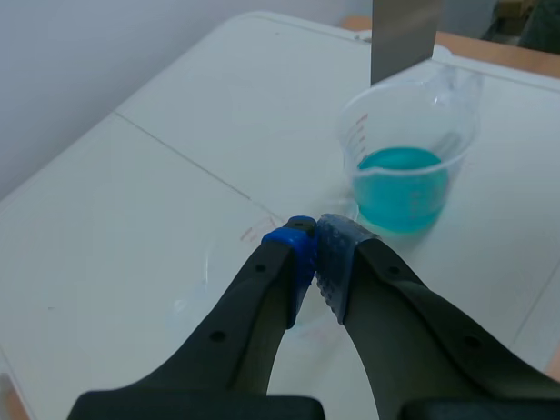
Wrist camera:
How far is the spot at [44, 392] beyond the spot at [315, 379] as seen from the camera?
45 mm

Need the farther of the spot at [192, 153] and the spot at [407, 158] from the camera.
the spot at [192, 153]

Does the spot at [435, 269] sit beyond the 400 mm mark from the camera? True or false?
false

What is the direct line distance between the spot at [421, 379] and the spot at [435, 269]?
223 mm

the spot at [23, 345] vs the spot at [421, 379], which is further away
the spot at [23, 345]

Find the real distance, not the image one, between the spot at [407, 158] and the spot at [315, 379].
196 mm

